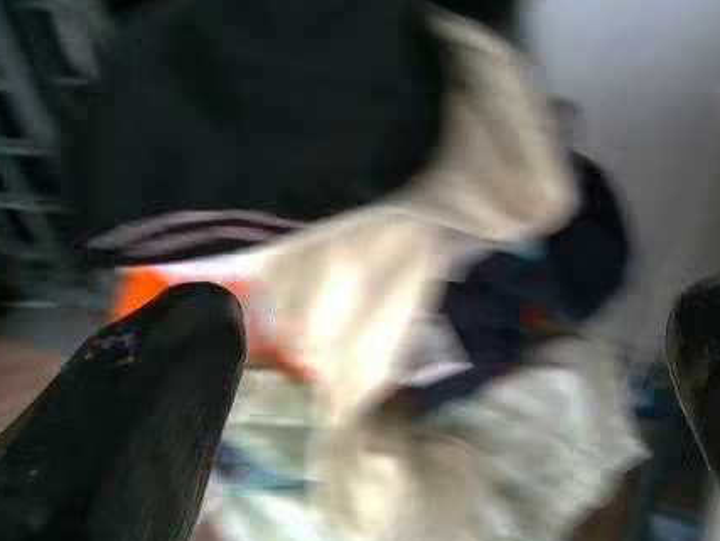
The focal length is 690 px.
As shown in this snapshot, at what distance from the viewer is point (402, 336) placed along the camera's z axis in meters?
0.342

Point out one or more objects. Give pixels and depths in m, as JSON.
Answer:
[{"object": "clothes", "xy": [380, 314], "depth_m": 0.351}]

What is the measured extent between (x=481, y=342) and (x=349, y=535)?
124 millimetres

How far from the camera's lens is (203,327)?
0.089 meters

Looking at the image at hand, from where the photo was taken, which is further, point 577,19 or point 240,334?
point 577,19

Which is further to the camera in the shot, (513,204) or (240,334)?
(513,204)

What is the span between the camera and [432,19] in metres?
0.340

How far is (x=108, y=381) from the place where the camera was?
71mm

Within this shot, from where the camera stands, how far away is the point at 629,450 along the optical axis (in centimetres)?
38.2

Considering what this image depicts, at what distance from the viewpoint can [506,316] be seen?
0.375 meters

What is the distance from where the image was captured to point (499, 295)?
36.9 cm

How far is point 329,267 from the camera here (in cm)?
35.5

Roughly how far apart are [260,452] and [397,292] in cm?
12.5

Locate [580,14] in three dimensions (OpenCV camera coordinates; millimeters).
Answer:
(284, -330, 856)

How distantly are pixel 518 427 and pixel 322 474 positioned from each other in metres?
0.110

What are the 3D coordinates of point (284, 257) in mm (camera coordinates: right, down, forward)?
(-40, -7, 371)

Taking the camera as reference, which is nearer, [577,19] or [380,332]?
[380,332]

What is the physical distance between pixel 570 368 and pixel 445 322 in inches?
3.46
